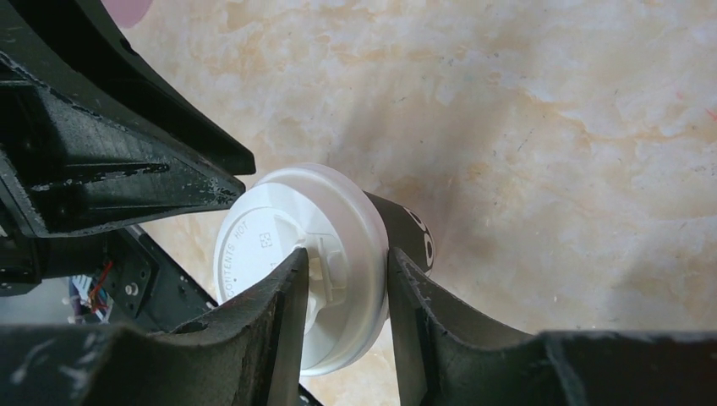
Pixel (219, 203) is 120 millimetres above the table.
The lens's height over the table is 236 millimetres.
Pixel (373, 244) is 105 millimetres above the table.
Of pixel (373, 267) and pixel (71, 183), pixel (373, 267) is lower.
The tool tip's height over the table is 107 millimetres.
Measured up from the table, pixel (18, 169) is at 179 millimetres.
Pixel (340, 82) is 0 millimetres above the table.
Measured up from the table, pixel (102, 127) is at 161 millimetres.
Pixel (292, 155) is 0 millimetres above the table.
